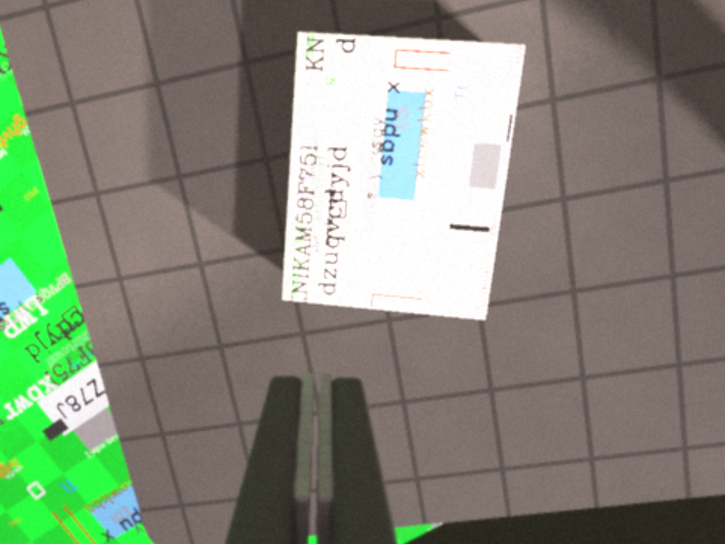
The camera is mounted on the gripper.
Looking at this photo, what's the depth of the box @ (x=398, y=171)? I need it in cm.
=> 30 cm
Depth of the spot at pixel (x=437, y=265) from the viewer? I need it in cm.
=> 31 cm
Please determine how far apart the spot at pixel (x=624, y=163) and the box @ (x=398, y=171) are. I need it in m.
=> 0.14 m
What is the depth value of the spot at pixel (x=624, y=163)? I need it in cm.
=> 34 cm
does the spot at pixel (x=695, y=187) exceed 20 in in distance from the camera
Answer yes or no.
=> No
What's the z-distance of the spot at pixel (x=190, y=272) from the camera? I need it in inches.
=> 14 in
